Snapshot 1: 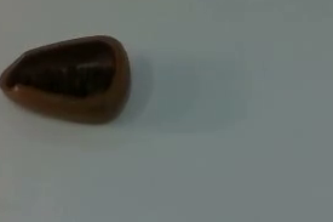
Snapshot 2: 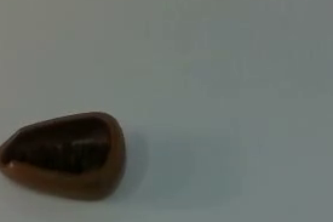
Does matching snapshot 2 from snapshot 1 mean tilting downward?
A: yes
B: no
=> B
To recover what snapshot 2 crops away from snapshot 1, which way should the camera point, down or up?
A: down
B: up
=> A
